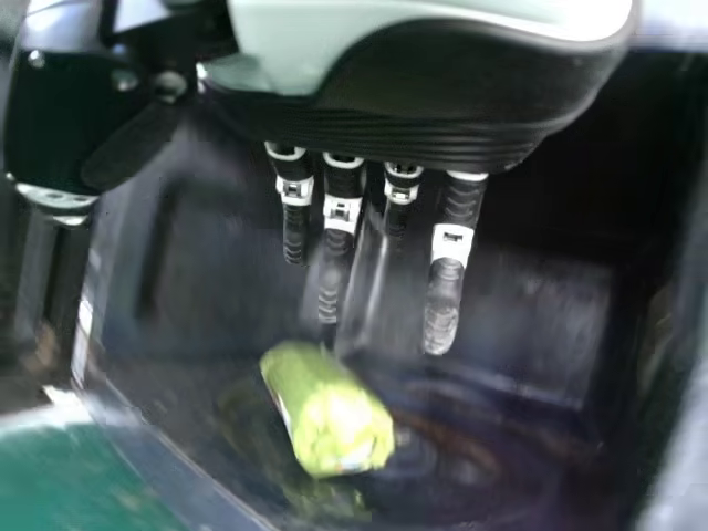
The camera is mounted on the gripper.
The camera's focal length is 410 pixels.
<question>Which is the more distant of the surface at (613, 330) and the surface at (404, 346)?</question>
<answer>surface at (404, 346)</answer>
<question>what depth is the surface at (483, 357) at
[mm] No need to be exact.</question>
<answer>392</answer>
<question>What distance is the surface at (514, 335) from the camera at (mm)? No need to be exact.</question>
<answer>380</answer>
